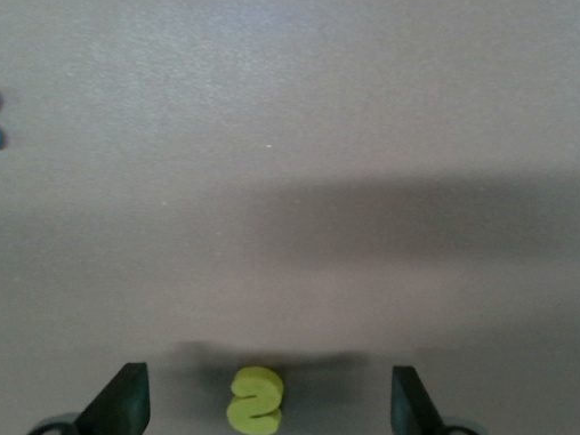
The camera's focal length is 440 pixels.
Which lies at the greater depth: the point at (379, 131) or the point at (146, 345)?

the point at (146, 345)

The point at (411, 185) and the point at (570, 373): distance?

0.093 m

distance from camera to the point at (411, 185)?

0.154 m

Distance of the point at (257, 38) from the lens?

0.151 m

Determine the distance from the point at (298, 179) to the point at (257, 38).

0.051 m

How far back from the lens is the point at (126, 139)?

0.163 m

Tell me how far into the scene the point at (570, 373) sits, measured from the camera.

0.159 m

